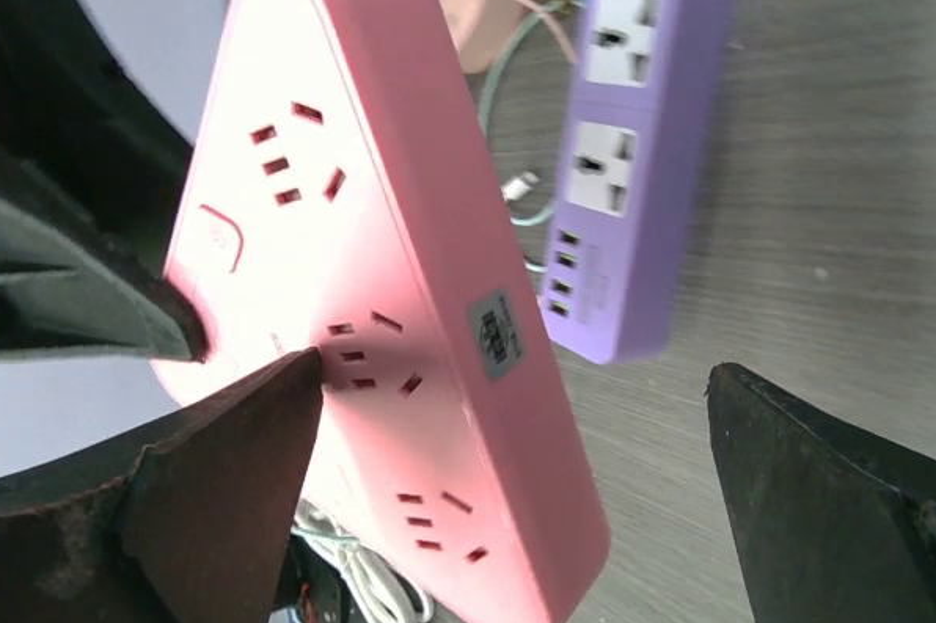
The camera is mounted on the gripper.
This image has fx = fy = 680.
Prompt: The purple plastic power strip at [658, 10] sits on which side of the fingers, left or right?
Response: right

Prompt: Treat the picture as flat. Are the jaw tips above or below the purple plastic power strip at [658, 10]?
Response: below

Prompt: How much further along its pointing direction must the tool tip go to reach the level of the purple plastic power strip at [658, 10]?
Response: 15.1 centimetres

